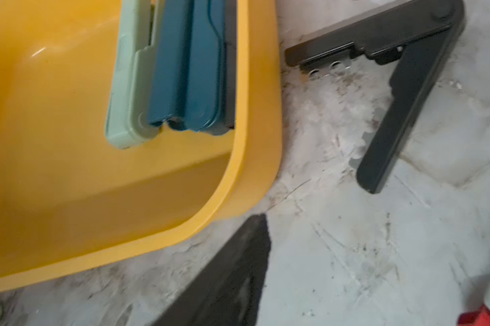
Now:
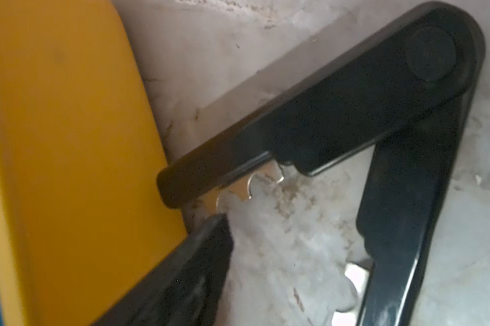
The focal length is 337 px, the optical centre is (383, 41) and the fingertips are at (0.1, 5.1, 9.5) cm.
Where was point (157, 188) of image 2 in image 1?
[283, 57]
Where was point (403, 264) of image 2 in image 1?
[407, 104]
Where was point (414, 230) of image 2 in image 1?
[415, 90]
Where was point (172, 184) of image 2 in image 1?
[293, 55]
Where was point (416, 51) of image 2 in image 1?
[435, 4]
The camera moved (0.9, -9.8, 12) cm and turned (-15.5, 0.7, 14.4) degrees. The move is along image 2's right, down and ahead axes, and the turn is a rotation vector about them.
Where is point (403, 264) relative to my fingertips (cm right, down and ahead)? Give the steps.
In image 1: (407, 104)
Lens distortion: small
With the camera's turn undone = (407, 104) rotated by (15.5, -0.7, -14.4) degrees = (406, 6)
Disparity in y = 6 - 264 = -258 px
Pixels from centre = 6 - 41 = -35 px
Depth = (focal length * move down - pixels from centre * move ahead) / disparity = (337 * (-9.8) - (-35) * 12) / (-258) = (-3302.6 - (-420)) / (-258) = -2882.6 / (-258) = 11.2 cm
Right of the camera ≈ 0.7 cm
Down from the camera ≈ 6.9 cm
Offset = (right, down, depth) - fingertips = (0.7, 6.9, 11.2) - (0.1, 5.1, 9.5) = (0.6, 1.8, 1.7) cm
Would the fingertips close on that exact spot? no
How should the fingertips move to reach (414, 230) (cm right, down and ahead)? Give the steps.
In image 1: (415, 90)
Lens distortion: small
With the camera's turn undone = (415, 90) rotated by (15.5, -0.7, -14.4) degrees = (411, -10)
Disparity in y = -10 - 230 = -240 px
Pixels from centre = -10 - 41 = -51 px
Depth = (focal length * move down - pixels from centre * move ahead) / disparity = (337 * (-9.8) - (-51) * 12) / (-240) = (-3302.6 - (-612)) / (-240) = -2690.6 / (-240) = 11.2 cm
Right of the camera ≈ 1.0 cm
Down from the camera ≈ 5.9 cm
Offset = (right, down, depth) - fingertips = (1.0, 5.9, 11.2) - (0.1, 5.1, 9.5) = (0.9, 0.8, 1.7) cm
Would the fingertips close on that exact spot? maybe
